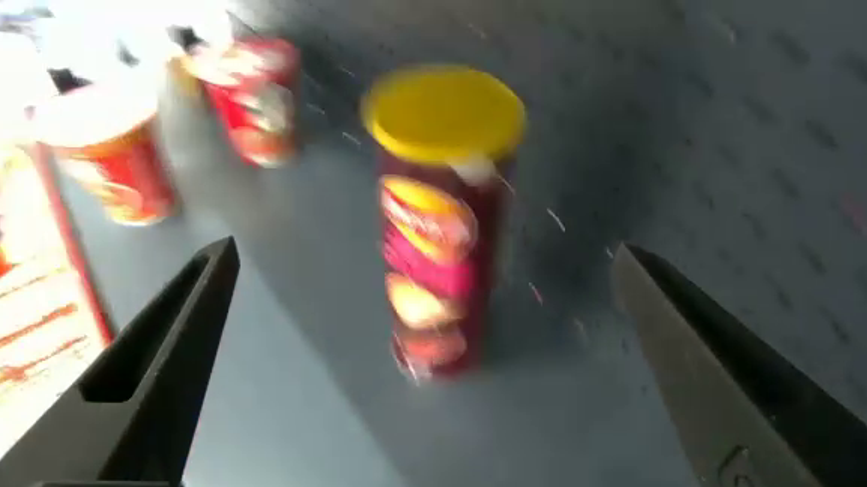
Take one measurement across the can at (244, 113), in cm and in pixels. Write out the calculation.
Real size ≈ 12.3 cm
Opposite edges: (244, 39), (244, 158)
Size in pixels = 158 − 39 = 119 px
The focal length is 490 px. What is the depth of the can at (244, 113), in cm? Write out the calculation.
Distance = focal length × real size / size in pixels = 490 × 12.3 / 119 = 50.6 cm
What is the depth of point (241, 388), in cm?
36.9
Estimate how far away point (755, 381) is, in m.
0.082
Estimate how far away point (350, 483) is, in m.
0.324
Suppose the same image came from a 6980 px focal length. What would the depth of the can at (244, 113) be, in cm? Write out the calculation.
Distance = focal length × real size / size in pixels = 6980 × 12.3 / 119 = 721.5 cm
